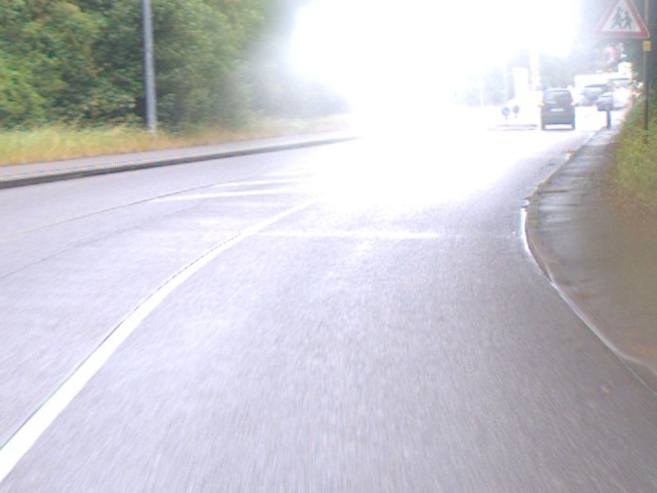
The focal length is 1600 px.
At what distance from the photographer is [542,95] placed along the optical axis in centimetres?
7514

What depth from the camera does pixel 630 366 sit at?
33.2ft

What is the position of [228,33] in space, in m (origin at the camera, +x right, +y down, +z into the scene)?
(-3.81, -7.71, 60.37)

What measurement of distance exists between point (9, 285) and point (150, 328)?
9.21ft

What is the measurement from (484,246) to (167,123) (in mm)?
35463

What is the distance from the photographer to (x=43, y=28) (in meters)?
47.2

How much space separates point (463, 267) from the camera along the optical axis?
16.0m

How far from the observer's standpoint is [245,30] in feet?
215

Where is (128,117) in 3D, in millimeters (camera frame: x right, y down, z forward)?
(-6193, -3774, 49026)

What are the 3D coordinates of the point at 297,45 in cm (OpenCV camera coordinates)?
(-132, -828, 6888)

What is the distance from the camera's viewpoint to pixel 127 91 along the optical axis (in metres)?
49.4

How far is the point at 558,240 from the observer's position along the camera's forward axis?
690 inches

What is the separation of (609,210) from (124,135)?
1047 inches

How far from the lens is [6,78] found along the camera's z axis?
4355 centimetres

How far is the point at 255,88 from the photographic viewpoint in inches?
2605

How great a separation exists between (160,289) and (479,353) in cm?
383
